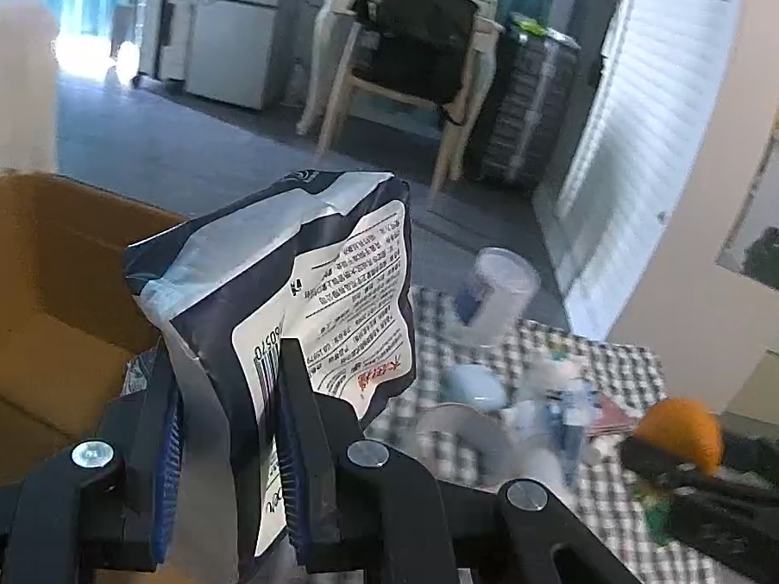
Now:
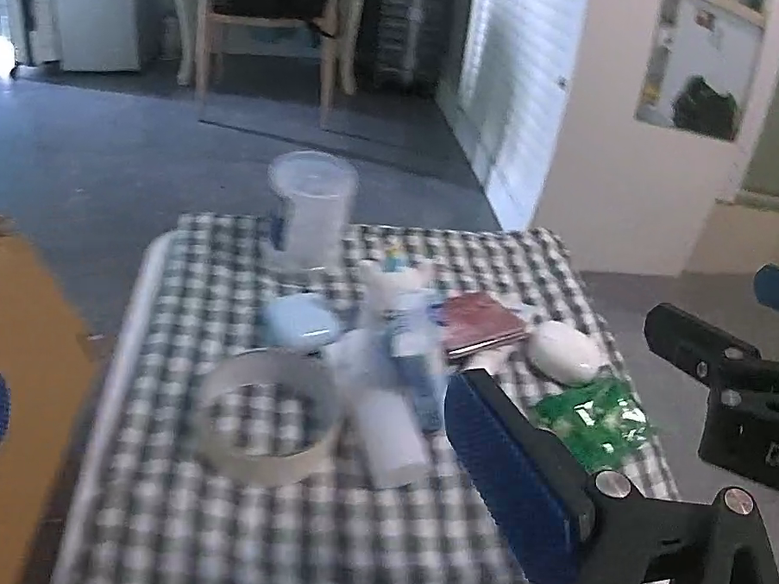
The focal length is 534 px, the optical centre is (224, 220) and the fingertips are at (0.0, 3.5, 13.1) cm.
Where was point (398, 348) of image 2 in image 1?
[567, 418]
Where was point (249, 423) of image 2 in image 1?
[439, 461]
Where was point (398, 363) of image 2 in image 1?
[564, 431]
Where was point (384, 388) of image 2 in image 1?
[546, 449]
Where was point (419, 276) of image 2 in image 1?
[574, 368]
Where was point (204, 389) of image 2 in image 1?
[410, 429]
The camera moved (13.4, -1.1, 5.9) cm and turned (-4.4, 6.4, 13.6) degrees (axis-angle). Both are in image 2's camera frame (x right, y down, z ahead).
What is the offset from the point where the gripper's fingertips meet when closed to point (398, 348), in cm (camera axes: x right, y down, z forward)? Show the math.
In image 1: (567, 418)
Lens distortion: too large to triangulate
Depth ≈ 27.1 cm
Right of the camera ≈ 9.4 cm
Down from the camera ≈ 6.9 cm
Offset = (right, down, depth) - fingertips = (9.4, 6.9, 27.1) - (0.0, 3.5, 13.1) = (9.4, 3.4, 14.0) cm
Would the fingertips close on that exact spot? no
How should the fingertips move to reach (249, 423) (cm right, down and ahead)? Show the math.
In image 1: (439, 461)
Lens distortion: too large to triangulate
Depth ≈ 30.6 cm
Right of the camera ≈ 1.5 cm
Down from the camera ≈ 12.2 cm
Offset = (right, down, depth) - fingertips = (1.5, 12.2, 30.6) - (0.0, 3.5, 13.1) = (1.5, 8.7, 17.5) cm
Would the fingertips close on that exact spot? no
